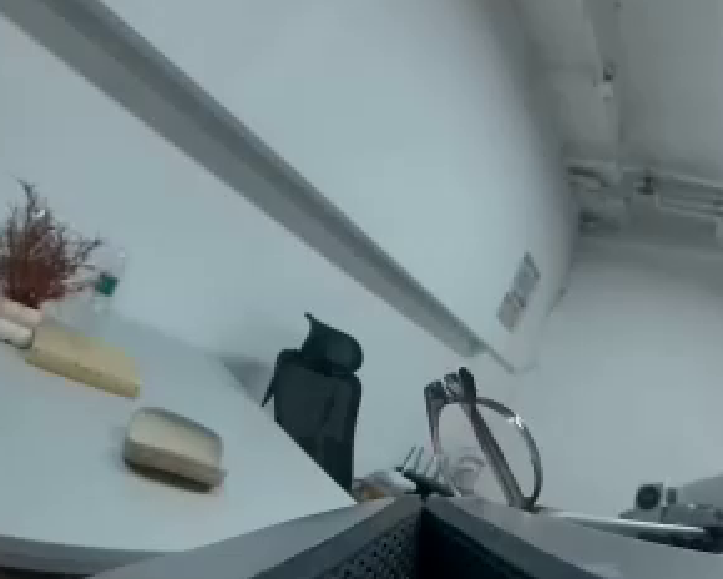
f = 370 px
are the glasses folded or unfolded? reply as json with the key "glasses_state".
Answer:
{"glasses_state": "folded"}
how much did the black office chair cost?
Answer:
i can't tell the chair's price from a photo.
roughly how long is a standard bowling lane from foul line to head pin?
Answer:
about 18 metres (60 feet)
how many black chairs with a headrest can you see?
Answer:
there is one black chair with a headrest.
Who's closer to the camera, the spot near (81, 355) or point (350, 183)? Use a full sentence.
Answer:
The nearer to the camera, of the spot near (81, 355) and point (350, 183), is the spot near (81, 355).
